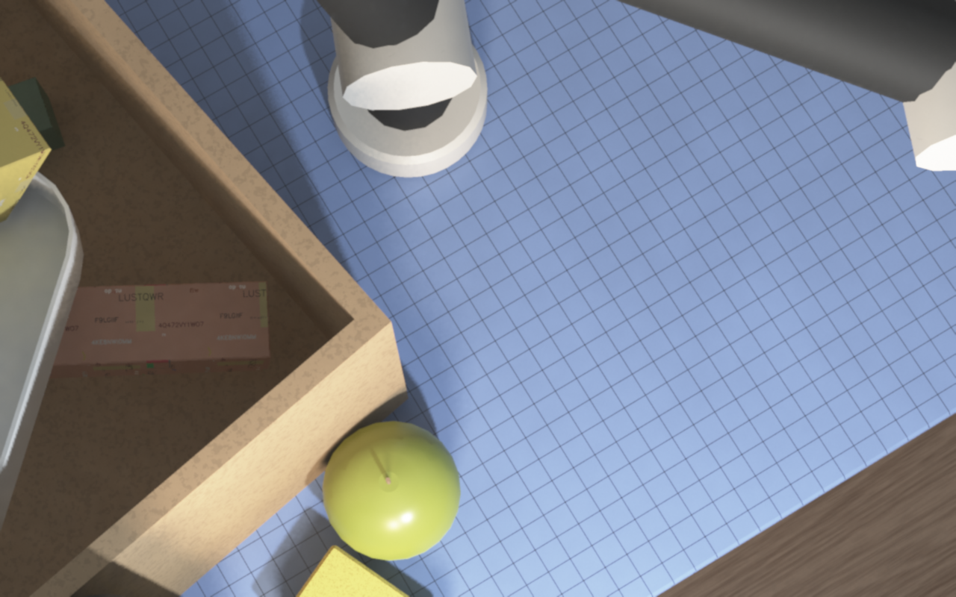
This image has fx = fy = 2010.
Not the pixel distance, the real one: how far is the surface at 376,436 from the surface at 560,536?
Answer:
0.134 meters
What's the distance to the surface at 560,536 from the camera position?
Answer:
1.195 meters
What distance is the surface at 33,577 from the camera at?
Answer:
1.189 meters
